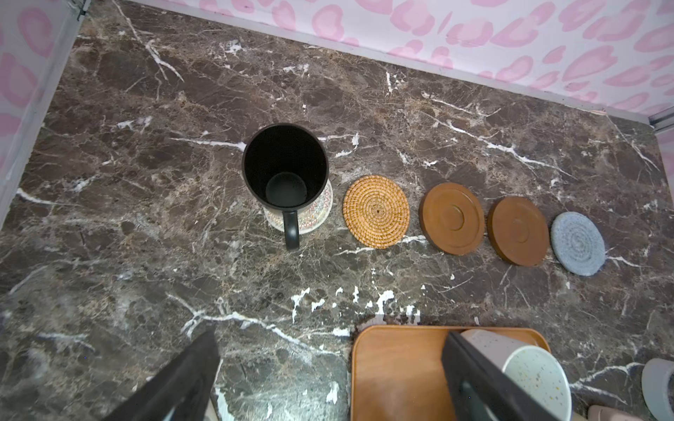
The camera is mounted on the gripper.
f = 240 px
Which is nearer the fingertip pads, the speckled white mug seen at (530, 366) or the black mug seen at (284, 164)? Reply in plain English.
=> Among the speckled white mug seen at (530, 366) and the black mug seen at (284, 164), the end effector's fingertips are closer to the black mug.
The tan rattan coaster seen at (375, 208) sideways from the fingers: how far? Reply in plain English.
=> Lining my fingers up with the tan rattan coaster seen at (375, 208) takes a sideways move of 76 millimetres to the right.
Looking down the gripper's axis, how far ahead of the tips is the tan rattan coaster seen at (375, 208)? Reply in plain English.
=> Counting only the direction the gripper points, the tan rattan coaster seen at (375, 208) is ahead of the jaw tips by 262 millimetres.
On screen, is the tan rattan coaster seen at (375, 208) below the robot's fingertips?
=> No.
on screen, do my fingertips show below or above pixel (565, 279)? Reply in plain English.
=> In the photo, the fingertips are below pixel (565, 279).
